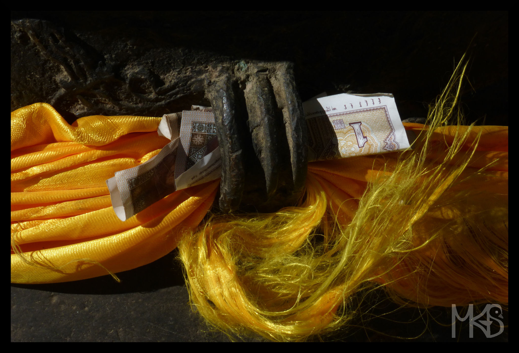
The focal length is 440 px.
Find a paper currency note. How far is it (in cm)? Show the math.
Location: (169, 163)
Endpoints: (114, 211), (213, 126)
Size in the image = sqrt((213 - 114)^2 + (211 - 126)^2) = 130 px
Physical size ≈ 5.1 cm
Depth = focal length * physical size / size in the image = 440 * 5.1 / 130 = 17.3 cm
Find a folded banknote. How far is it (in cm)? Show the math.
Location: (204, 153)
Endpoints: (106, 180), (397, 114)
Size in the image = sqrt((397 - 106)^2 + (180 - 114)^2) = 298 px
Physical size ≈ 11.7 cm
Depth = focal length * physical size / size in the image = 440 * 11.7 / 298 = 17.3 cm
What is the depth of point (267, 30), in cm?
17.3
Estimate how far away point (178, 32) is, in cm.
17.1
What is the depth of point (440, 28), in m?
0.178
